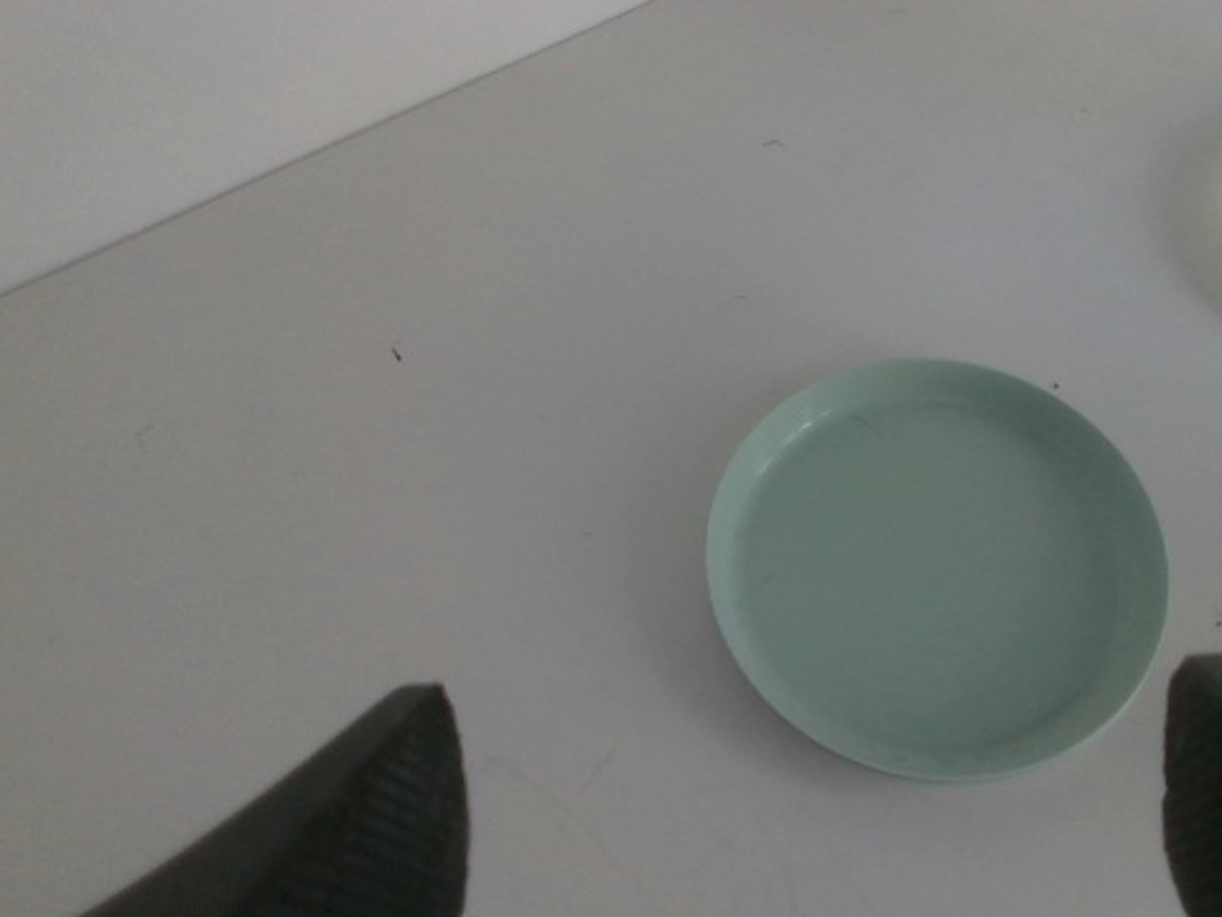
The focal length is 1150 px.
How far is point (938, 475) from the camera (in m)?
0.534
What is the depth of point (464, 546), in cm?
50.2
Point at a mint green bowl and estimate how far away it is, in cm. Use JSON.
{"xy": [938, 561], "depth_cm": 50.8}
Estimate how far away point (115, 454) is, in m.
0.518
